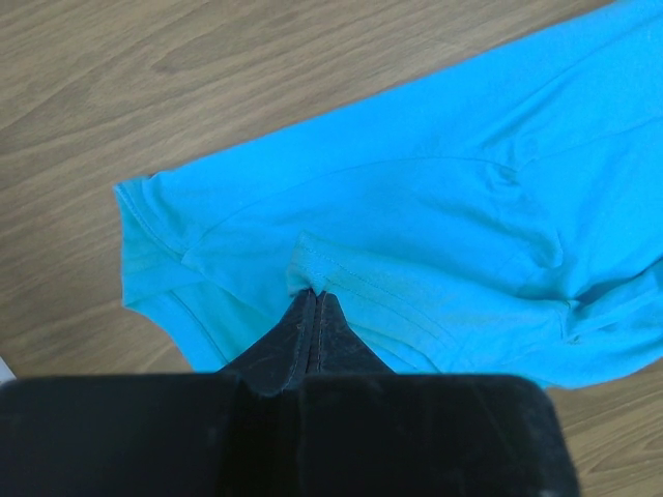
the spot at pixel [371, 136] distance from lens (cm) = 25
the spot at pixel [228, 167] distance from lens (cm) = 24
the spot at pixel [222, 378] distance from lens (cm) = 4
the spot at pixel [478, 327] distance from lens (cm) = 26
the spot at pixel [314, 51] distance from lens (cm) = 24
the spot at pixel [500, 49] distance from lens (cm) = 24
